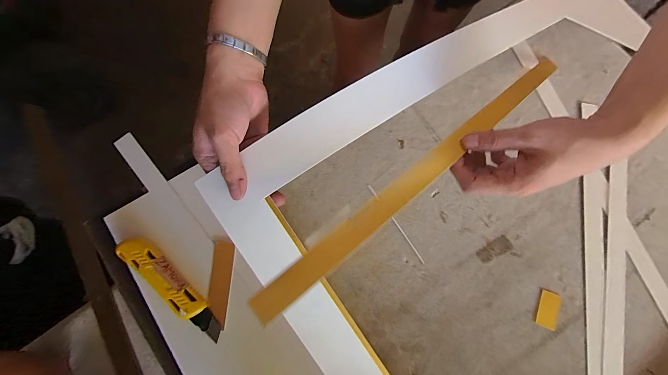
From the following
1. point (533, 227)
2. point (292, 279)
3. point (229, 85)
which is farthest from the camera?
point (533, 227)

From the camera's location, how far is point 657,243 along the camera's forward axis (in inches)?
15.18

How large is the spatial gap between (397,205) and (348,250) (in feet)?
0.202

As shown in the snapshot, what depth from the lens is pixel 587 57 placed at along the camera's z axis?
1.416 feet

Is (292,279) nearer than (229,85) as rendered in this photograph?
Yes

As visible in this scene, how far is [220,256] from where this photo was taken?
35.9 centimetres

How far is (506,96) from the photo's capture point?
355mm

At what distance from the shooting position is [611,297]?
36.8 cm

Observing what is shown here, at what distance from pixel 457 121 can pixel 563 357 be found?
33.3 centimetres

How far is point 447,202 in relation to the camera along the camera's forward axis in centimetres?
38.9

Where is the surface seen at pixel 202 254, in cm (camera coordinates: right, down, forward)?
(-16.5, 8.5, 35.8)

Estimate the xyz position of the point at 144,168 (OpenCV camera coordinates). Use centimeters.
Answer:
(-25.6, -2.5, 38.3)

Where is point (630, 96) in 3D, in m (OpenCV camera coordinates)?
(0.253, -0.078, 0.242)

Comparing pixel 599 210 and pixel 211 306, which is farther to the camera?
pixel 599 210

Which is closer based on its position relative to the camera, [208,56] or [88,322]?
[208,56]

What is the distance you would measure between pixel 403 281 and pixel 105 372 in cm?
39.2

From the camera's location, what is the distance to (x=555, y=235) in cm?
38.3

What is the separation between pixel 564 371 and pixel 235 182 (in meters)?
0.453

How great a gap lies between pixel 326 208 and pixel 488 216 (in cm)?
22.1

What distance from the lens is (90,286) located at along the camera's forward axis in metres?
0.350

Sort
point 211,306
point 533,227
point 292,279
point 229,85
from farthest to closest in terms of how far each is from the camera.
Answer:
point 533,227 → point 211,306 → point 229,85 → point 292,279

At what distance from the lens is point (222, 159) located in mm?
260

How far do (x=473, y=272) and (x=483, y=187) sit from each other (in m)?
0.152
